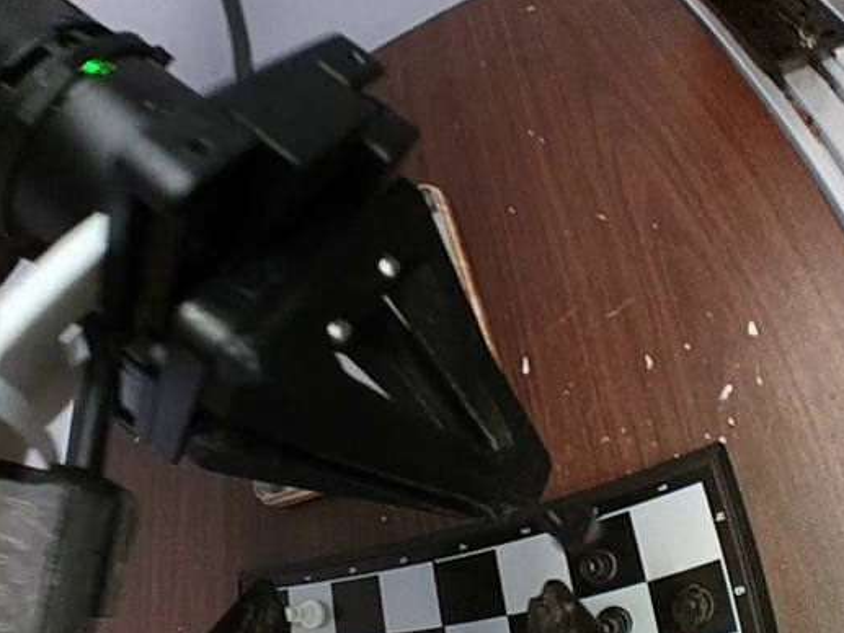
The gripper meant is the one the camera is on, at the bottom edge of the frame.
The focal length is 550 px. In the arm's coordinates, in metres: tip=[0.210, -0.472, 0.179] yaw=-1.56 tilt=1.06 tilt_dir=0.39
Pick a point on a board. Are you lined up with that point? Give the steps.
Board: at (428, 617)
Going straight down, the gripper lands at: (601, 599)
Offset right in the picture ≈ -0.083 m
Offset up in the picture ≈ -0.004 m
Picture right, in the arm's axes = (cos(yaw), sin(yaw)) = (cos(-1.56), sin(-1.56)) = (0.011, -1.000)
Picture up, in the arm's axes = (-sin(yaw), cos(yaw)) = (1.000, 0.011)
Move = offset right × picture right + offset up × picture up = -0.083 × (0.011, -1.000) + (-0.004) × (1.000, 0.011) = (-0.005, 0.083) m
Target = tip + move = (0.210, -0.472) + (-0.005, 0.083) = (0.205, -0.389) m
Distance to move = √((-0.005)² + 0.083²) = 0.083 m
Lined up (within 0.02 m)? 0.083 ≥ 0.02, so no
